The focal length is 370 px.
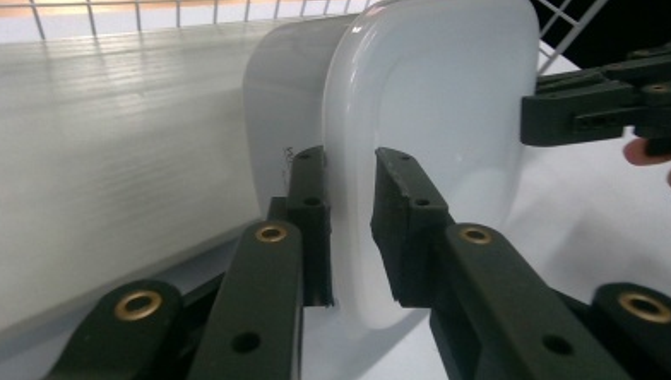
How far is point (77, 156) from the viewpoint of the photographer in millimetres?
160

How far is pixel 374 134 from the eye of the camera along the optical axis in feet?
0.367

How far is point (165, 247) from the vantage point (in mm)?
147

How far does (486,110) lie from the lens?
0.173m

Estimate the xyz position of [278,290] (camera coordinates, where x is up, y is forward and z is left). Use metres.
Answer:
(-0.016, 0.060, 0.009)

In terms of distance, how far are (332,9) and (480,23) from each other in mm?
235

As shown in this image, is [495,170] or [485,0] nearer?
[485,0]

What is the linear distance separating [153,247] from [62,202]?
0.041m

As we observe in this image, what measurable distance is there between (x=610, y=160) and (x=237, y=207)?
34.1 cm

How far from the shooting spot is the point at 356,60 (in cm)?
10.3

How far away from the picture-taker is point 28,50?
0.627ft

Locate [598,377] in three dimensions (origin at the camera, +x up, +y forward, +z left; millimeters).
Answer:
(-23, 46, -32)

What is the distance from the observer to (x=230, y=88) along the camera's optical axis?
21.9 centimetres

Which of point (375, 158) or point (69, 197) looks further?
point (69, 197)

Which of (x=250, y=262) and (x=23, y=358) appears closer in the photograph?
(x=250, y=262)

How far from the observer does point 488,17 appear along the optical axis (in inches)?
5.80

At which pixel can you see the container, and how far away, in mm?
[430,129], 157 mm

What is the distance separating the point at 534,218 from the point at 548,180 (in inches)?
1.98
